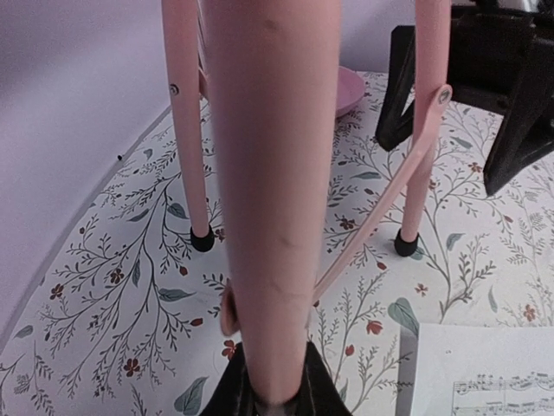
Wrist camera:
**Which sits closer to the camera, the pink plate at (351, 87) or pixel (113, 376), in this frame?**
pixel (113, 376)

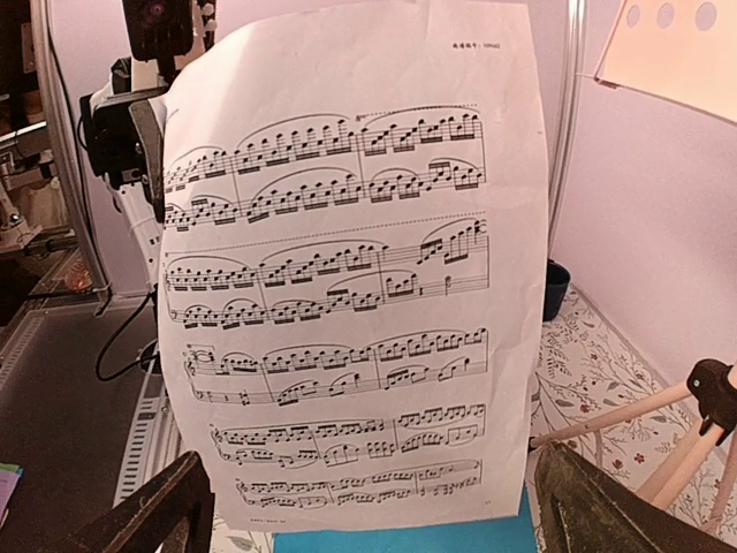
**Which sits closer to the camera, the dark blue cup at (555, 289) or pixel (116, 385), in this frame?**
pixel (116, 385)

